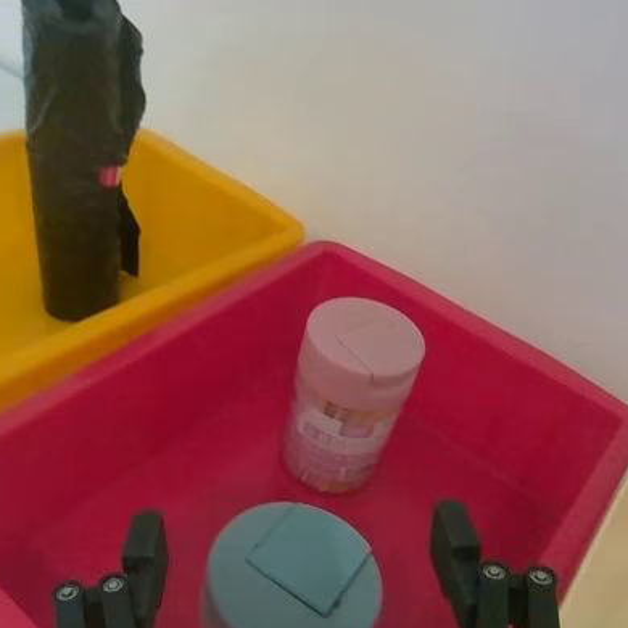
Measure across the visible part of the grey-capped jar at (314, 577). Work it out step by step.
True span ~ 4.9 cm
Edge pixels: (206, 585), (381, 573)
Span in pixels = sqrt((381 - 206)**2 + (585 - 573)**2) = 175 px
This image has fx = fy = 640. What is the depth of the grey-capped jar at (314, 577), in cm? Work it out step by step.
Depth = focal length * true span / span in pixels = 640 * 4.9 / 175 = 17.9 cm
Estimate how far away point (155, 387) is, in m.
0.27
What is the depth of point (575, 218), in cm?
34.3
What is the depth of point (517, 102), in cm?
33.4
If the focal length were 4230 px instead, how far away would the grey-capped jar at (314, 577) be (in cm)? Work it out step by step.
Depth = focal length * true span / span in pixels = 4230 * 4.9 / 175 = 118.4 cm
